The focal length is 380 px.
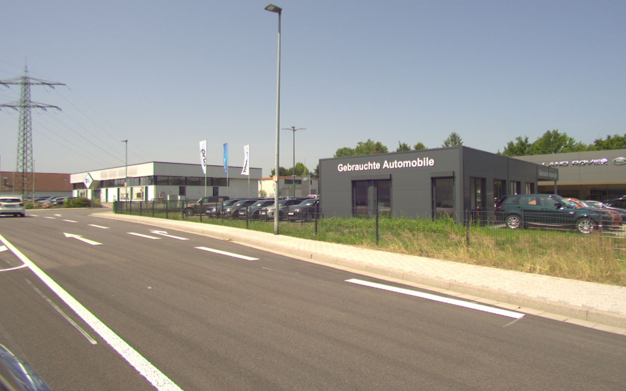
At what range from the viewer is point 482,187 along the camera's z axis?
2075 centimetres

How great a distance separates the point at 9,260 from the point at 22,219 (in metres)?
20.8

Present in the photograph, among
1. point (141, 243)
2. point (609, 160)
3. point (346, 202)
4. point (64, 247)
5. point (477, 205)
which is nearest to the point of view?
point (64, 247)

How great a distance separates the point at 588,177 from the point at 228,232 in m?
41.5

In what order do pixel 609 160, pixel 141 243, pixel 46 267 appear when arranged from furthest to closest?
pixel 609 160 > pixel 141 243 > pixel 46 267

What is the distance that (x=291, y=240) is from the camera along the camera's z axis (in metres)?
13.4

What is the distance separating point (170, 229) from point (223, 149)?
28093 mm

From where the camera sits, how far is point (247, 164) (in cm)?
4781

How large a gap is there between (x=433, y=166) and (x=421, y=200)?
1.82 metres

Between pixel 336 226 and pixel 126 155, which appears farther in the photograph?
pixel 126 155

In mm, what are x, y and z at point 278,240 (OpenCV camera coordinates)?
(-1190, 1546, 13462)

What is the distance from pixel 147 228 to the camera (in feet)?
70.6

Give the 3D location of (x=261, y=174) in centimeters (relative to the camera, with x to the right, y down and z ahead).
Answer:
(-1024, -425, 7704)

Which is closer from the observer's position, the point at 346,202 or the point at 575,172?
the point at 346,202

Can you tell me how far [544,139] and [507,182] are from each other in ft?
206

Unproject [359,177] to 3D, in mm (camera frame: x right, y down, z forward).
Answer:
(2802, -1036, 22587)

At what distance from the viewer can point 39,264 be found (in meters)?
9.12

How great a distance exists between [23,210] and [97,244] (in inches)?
721

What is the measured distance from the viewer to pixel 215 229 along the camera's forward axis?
1902cm

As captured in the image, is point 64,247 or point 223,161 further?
point 223,161

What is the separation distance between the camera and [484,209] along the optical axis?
2067 cm

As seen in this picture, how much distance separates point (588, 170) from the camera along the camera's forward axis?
133 ft

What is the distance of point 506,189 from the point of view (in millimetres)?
23243
